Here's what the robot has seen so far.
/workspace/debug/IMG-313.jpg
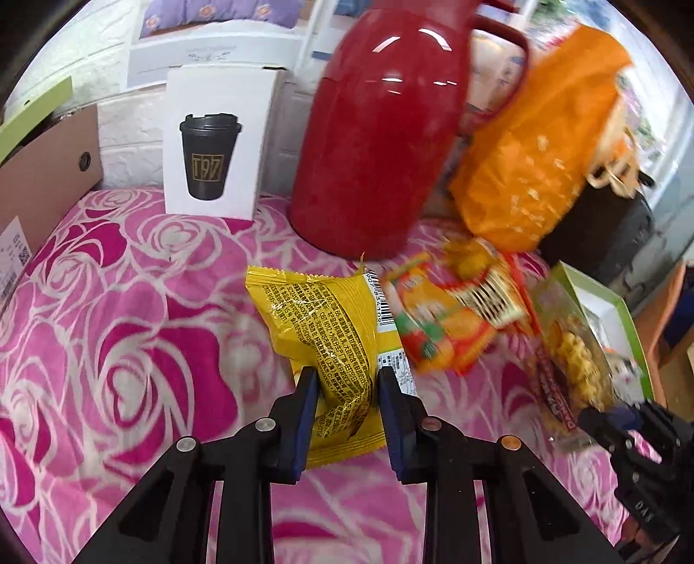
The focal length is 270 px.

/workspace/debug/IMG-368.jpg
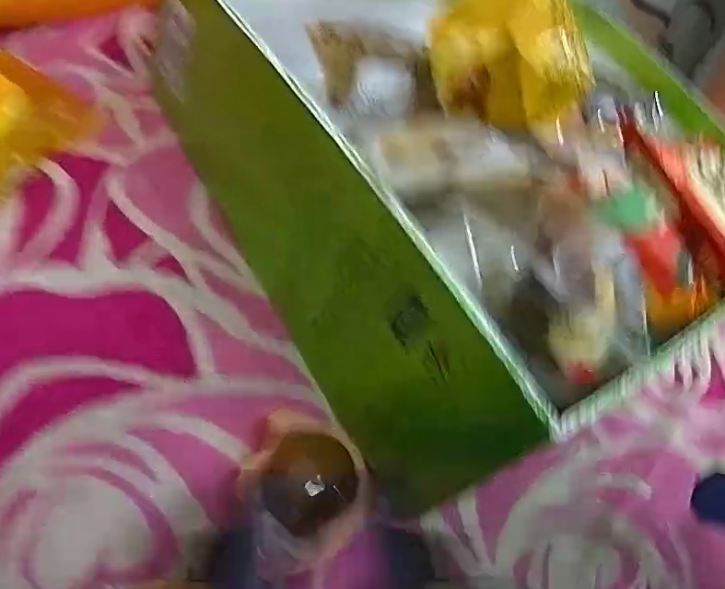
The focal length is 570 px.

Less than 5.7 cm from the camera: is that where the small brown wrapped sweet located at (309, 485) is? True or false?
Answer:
false
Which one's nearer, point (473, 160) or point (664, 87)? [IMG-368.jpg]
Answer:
point (473, 160)
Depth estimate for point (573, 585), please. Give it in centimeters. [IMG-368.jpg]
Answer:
14.6 cm
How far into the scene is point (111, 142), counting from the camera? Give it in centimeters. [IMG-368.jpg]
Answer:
19.8 cm
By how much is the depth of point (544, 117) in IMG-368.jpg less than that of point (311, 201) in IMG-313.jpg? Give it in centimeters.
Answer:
6.5 cm
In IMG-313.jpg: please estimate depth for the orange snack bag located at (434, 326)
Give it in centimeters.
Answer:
18.4 cm
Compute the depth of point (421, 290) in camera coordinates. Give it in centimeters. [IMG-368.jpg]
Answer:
11.5 cm
